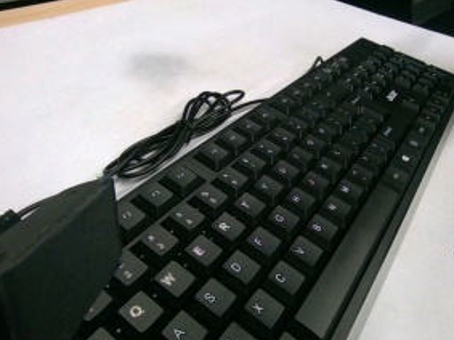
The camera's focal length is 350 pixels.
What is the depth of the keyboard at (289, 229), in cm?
19.0
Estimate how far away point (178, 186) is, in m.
0.192
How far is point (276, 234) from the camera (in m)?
0.183
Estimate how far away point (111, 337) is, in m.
0.132
